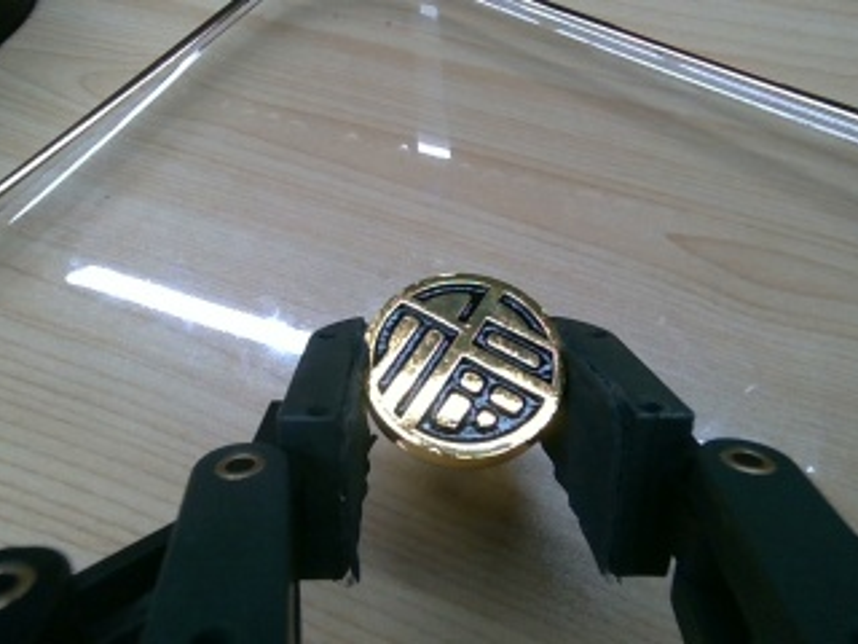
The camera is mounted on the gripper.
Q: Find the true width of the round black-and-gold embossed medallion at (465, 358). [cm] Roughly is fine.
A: 3
